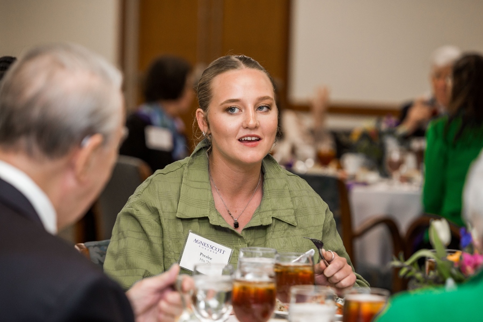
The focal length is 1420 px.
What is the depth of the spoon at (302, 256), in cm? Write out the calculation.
Opposite edges: (291, 262), (314, 249)
Real size across the line of sight ≈ 4.3 cm
Size in pixels = √((314 − 291)² + (262 − 249)²) = 26 px
Depth = focal length × real size ÷ size in pixels = 1420 × 4.3 ÷ 26 = 234.8 cm
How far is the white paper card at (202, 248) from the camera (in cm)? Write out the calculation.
Opposite edges: (185, 243), (229, 262)
Real size across the line of sight ≈ 8.5 cm
Size in pixels = √((229 − 185)² + (262 − 243)²) = 48 px
Depth = focal length × real size ÷ size in pixels = 1420 × 8.5 ÷ 48 = 251.5 cm
